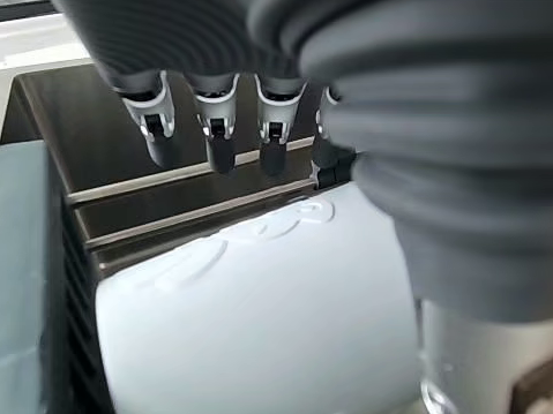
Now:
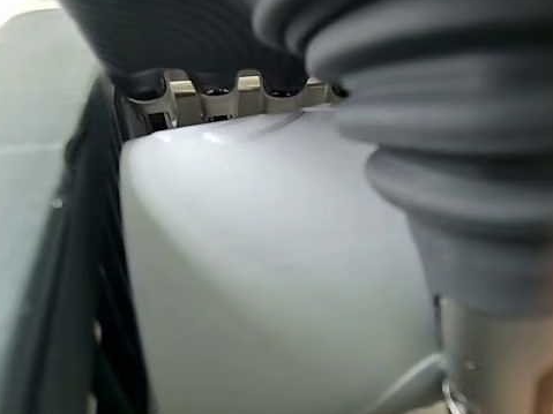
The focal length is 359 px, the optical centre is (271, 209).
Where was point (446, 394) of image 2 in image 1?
on the gripper
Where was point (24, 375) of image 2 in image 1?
out of view
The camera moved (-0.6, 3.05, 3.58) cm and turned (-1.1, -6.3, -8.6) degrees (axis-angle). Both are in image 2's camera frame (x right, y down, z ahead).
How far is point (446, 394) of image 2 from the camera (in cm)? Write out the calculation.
In image 1: it moves with the camera, so can't triangulate
Depth ≈ 7.6 cm
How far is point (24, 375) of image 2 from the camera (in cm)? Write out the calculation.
In image 1: out of view, so can't triangulate
Depth ≈ 4.9 cm
